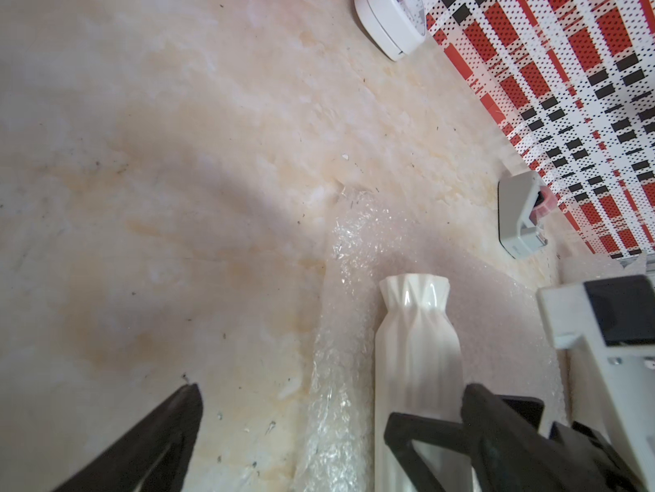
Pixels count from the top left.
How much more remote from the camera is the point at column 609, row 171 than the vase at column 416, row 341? 37.7 cm
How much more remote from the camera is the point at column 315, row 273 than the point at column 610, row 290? 6.5 cm
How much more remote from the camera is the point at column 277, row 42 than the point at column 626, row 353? 10.3 cm
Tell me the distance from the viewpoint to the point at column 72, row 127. 14.0 cm
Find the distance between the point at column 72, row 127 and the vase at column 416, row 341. 22.6 cm
